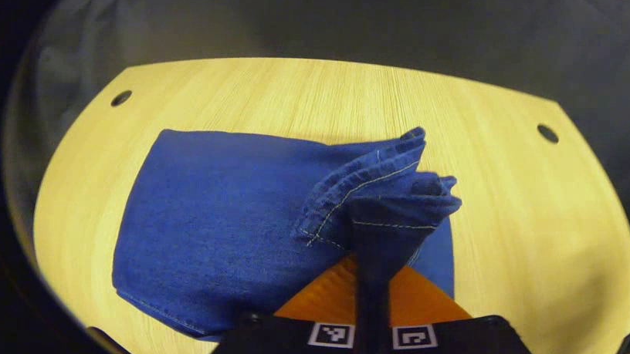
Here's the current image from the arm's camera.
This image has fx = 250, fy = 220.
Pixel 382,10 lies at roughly 29.1 centimeters from the camera.
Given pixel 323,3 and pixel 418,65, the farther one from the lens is pixel 418,65.
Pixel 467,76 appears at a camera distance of 37.3 centimeters.
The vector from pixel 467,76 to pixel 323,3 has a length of 31.4 centimeters.
